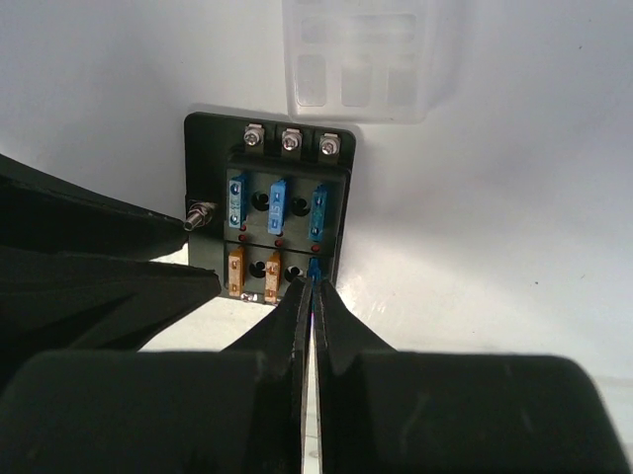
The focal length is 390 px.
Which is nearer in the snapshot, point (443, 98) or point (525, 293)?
point (443, 98)

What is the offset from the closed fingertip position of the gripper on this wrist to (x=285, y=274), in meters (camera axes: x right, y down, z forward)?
(-0.009, -0.003, 0.023)

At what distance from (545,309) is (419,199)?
78 mm

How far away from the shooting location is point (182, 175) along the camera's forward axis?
172 mm

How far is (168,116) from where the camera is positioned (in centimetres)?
16.2

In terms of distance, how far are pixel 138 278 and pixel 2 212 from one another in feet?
0.168

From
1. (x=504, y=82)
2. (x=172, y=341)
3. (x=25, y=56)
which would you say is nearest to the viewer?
(x=504, y=82)

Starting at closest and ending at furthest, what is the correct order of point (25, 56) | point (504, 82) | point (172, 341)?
1. point (504, 82)
2. point (25, 56)
3. point (172, 341)

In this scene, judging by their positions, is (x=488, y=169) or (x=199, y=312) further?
(x=199, y=312)

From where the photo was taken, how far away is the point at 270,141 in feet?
0.514

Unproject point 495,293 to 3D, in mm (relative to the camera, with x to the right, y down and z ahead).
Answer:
(79, 24, 173)

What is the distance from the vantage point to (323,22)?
140 millimetres

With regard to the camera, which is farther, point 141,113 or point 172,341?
point 172,341

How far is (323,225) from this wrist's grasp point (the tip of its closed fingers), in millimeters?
26

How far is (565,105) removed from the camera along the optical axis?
0.139 m

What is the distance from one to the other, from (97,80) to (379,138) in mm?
120

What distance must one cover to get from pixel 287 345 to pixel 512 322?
13.7cm

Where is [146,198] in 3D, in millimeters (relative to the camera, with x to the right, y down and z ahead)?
(-80, -19, 180)

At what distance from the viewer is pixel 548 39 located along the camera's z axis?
0.132 m

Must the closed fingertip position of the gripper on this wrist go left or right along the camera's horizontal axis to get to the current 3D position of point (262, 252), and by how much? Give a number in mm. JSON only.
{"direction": "left", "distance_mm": 19}

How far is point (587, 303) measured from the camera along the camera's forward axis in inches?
6.65

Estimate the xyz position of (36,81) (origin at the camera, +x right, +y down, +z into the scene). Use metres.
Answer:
(-0.121, -0.068, 0.165)

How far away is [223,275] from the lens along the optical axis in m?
0.185

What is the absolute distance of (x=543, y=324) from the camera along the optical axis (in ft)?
0.577

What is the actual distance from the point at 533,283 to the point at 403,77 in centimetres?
10.4

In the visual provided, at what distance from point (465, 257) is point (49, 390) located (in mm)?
162

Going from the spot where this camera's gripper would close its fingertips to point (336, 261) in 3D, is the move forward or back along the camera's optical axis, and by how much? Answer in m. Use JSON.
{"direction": "forward", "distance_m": 0.020}
